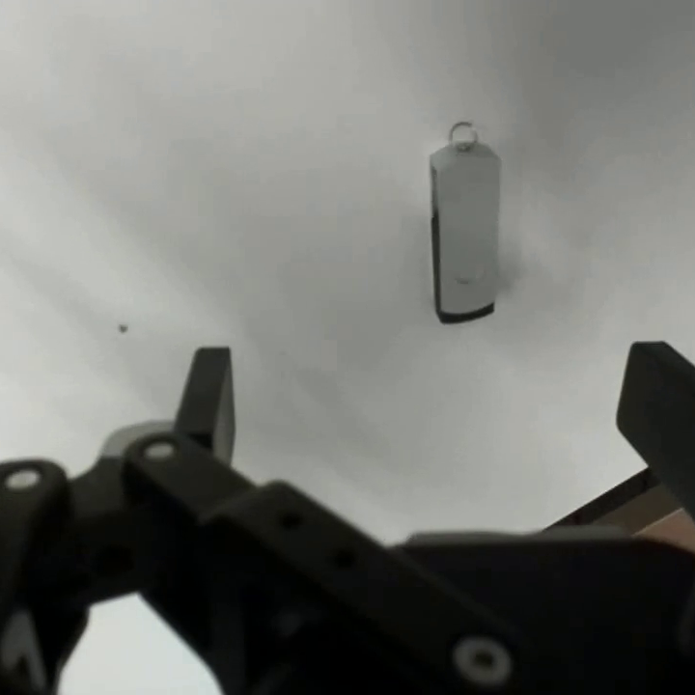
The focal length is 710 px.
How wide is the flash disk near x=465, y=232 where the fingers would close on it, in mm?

21 millimeters

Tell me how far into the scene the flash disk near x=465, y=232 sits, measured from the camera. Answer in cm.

21.6 centimeters

